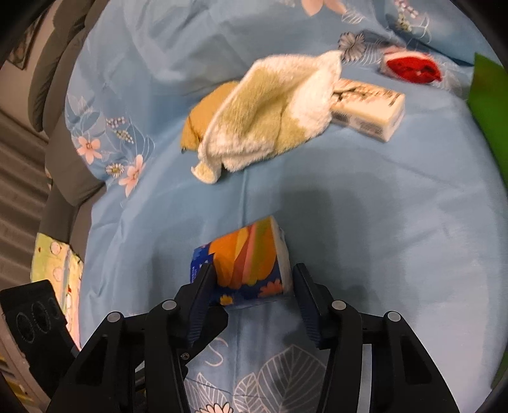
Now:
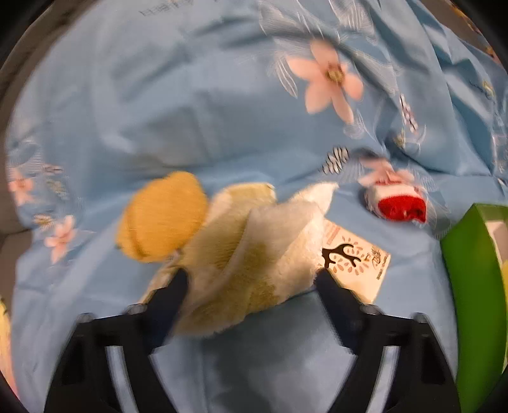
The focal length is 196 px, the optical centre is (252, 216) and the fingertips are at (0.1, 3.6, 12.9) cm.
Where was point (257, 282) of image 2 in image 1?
[283, 117]
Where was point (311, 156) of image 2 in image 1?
[325, 45]
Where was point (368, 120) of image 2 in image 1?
[364, 10]
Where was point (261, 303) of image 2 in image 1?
[290, 137]
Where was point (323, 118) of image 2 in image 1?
[323, 15]
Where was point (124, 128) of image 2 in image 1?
[172, 65]
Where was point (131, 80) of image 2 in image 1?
[167, 33]
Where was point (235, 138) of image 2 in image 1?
[260, 45]
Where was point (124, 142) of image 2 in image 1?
[175, 73]
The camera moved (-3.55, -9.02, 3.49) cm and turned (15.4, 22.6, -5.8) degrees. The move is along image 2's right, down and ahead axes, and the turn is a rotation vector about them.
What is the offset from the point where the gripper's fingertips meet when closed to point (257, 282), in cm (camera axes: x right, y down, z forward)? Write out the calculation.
In image 1: (283, 117)
Lens distortion: too large to triangulate
Depth ≈ 13.2 cm
Right of the camera ≈ 0.4 cm
Down from the camera ≈ 4.6 cm
From the fingertips = (right, down, depth) - fingertips = (0.4, 4.6, 13.2) - (0.1, 3.6, 12.9) = (0.3, 1.0, 0.3) cm
Between the fingers? maybe
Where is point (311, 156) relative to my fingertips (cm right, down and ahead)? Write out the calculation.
In image 1: (325, 45)
Lens distortion: too large to triangulate
Depth ≈ 21.4 cm
Right of the camera ≈ 6.9 cm
Down from the camera ≈ -7.1 cm
From the fingertips = (right, down, depth) - fingertips = (6.9, -7.1, 21.4) - (0.1, 3.6, 12.9) = (6.8, -10.7, 8.5) cm
Between the fingers? no
